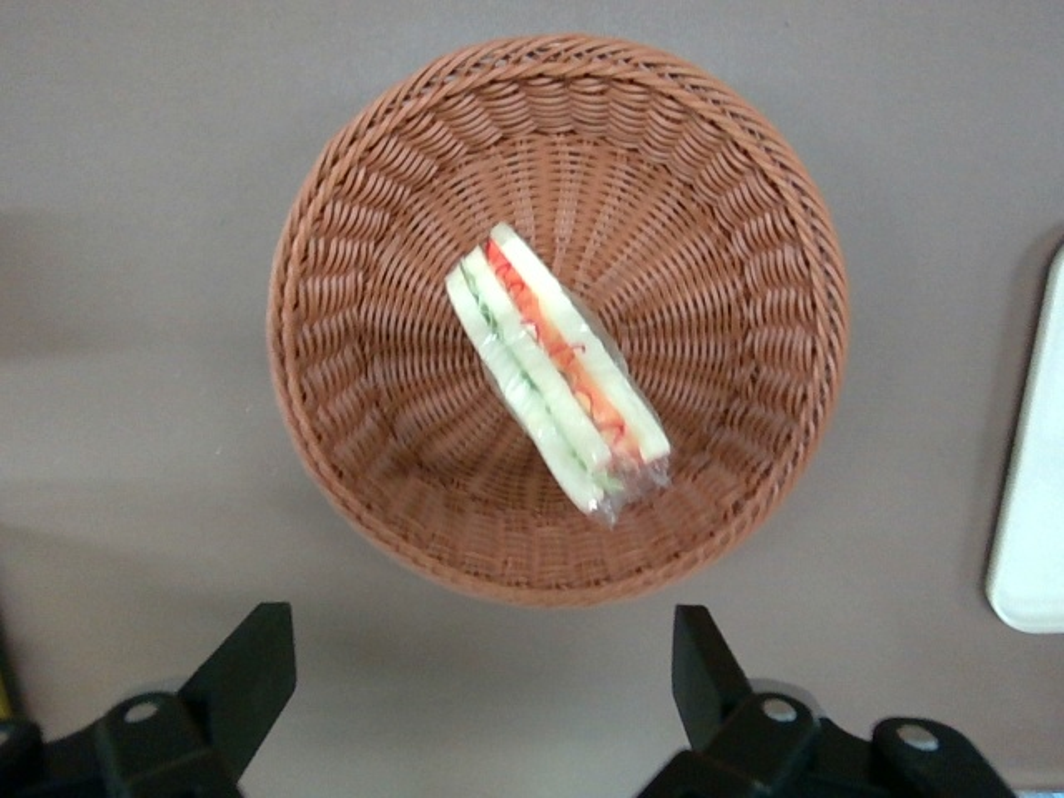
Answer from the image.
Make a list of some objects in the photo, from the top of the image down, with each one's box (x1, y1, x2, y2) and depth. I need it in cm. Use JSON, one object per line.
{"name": "brown wicker basket", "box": [268, 37, 848, 605], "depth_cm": 34.1}
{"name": "wrapped sandwich", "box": [446, 224, 670, 524], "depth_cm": 27.1}

